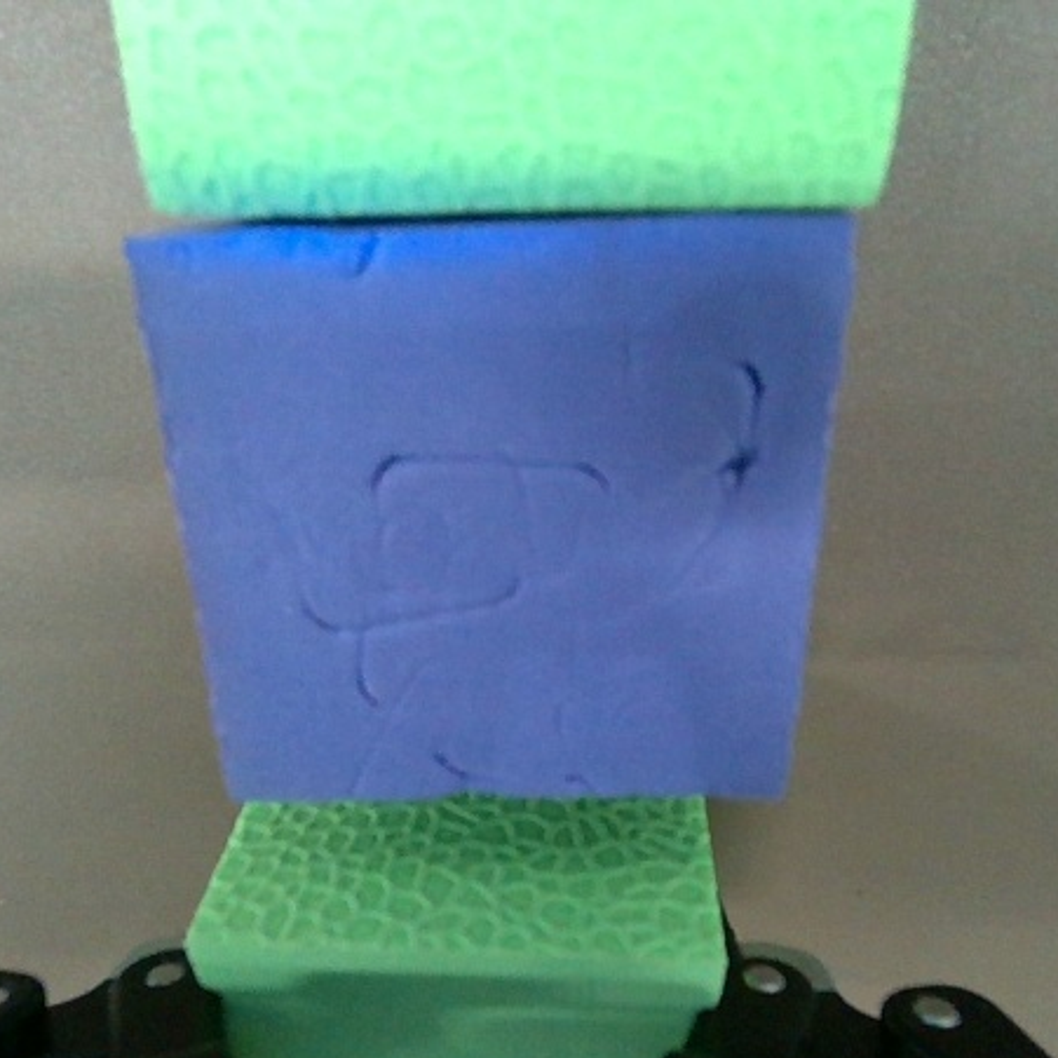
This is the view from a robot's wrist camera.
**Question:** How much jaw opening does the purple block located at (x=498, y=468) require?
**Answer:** roughly 5.3 cm

